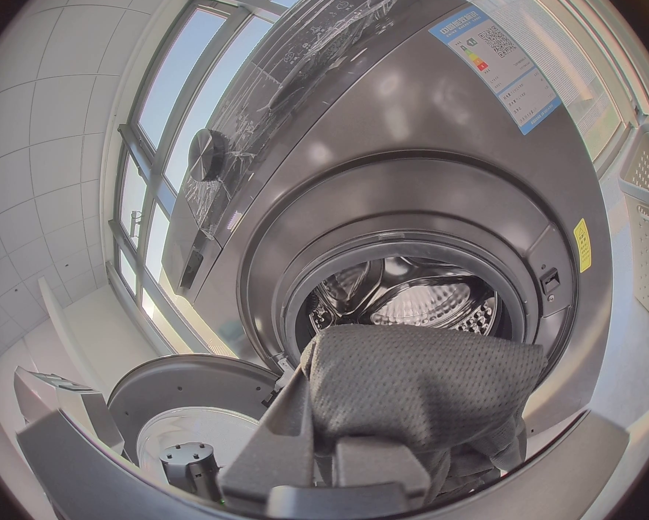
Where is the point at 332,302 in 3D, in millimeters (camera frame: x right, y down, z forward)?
(27, 133, 590)

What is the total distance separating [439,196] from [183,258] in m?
0.346

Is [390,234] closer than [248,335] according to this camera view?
Yes

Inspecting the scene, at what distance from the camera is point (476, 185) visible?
0.405 feet

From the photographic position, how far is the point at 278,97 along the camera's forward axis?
0.430 ft

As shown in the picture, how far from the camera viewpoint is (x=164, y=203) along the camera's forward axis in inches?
49.37

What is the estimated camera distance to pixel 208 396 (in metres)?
0.232

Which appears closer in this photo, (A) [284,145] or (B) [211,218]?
(A) [284,145]

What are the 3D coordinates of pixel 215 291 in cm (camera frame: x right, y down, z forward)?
(-17.4, 5.1, 27.9)

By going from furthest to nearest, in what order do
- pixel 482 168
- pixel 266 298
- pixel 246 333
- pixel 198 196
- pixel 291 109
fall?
pixel 246 333 > pixel 266 298 > pixel 198 196 > pixel 291 109 > pixel 482 168

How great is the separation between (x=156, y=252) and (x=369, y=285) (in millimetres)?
2435

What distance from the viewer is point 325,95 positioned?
126 millimetres

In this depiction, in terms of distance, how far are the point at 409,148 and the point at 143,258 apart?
122.95 inches

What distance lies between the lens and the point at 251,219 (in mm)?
198

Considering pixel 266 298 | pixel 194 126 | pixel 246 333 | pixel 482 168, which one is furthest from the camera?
pixel 194 126

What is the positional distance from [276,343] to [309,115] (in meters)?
0.305

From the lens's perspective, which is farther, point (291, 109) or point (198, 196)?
point (198, 196)

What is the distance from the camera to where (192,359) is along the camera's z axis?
0.808 feet

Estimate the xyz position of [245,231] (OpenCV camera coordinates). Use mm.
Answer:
(-89, -33, 207)

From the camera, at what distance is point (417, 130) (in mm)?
119

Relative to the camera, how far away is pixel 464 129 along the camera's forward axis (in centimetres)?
10.6

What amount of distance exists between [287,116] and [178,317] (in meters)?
2.952

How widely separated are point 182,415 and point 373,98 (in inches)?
18.35
